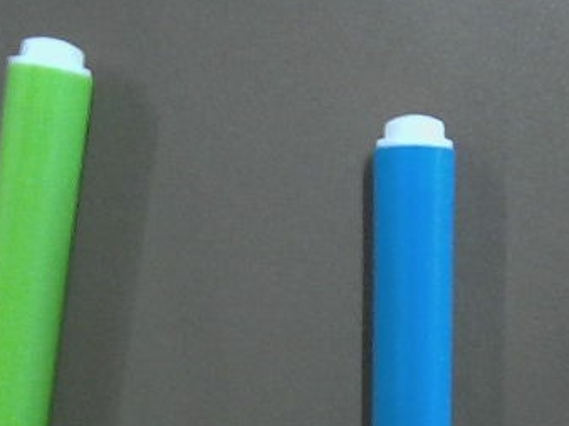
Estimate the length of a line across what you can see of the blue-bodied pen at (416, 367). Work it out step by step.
Real span ≈ 1.6 cm
Opposite edges: (371, 367), (451, 367)
Span in the image = 451 - 371 = 80 px
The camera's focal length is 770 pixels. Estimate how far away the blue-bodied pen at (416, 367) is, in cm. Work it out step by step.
Distance from the camera = focal length · real span / span in the image = 770 · 1.6 / 80 = 15.4 cm
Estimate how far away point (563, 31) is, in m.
0.16
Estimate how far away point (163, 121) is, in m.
0.16
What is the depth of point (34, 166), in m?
0.14
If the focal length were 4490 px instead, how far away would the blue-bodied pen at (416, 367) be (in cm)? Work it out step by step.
Distance from the camera = focal length · real span / span in the image = 4490 · 1.6 / 80 = 89.8 cm
